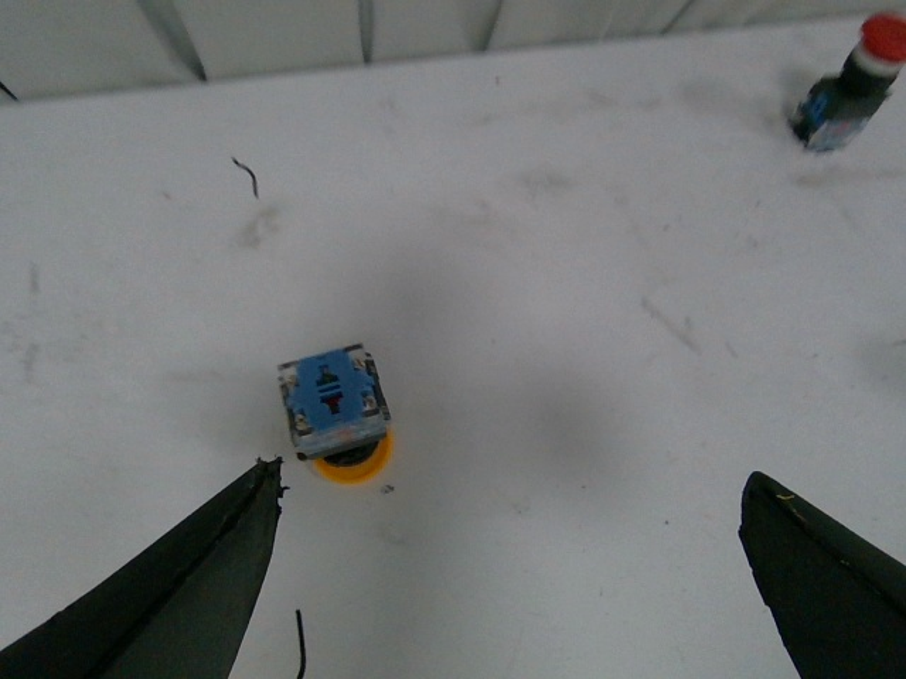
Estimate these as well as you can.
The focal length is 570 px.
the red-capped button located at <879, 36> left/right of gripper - Right.
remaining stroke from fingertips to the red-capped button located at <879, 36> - 28.9 cm.
